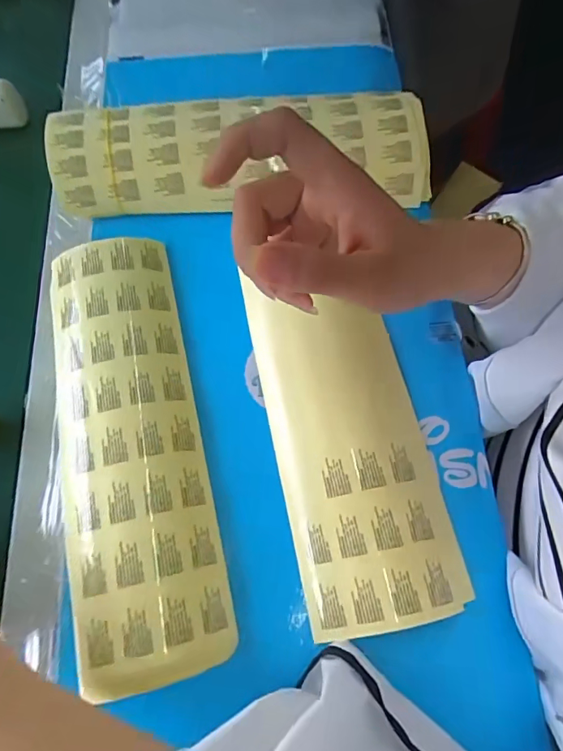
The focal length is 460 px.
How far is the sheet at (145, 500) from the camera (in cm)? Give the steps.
Edges: (116, 239), (160, 688)
Real size ~ 32.1 cm
Apparent size = sqrt((160 - 116)**2 + (688 - 239)**2) = 451 px
Distance from the camera = focal length * real size / apparent size = 460 * 32.1 / 451 = 32.7 cm
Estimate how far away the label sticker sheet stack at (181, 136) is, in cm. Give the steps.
Edges: (46, 160), (428, 148)
Real size ~ 32.0 cm
Apparent size = sqrt((428 - 46)**2 + (160 - 148)**2) = 382 px
Distance from the camera = focal length * real size / apparent size = 460 * 32.0 / 382 = 38.5 cm
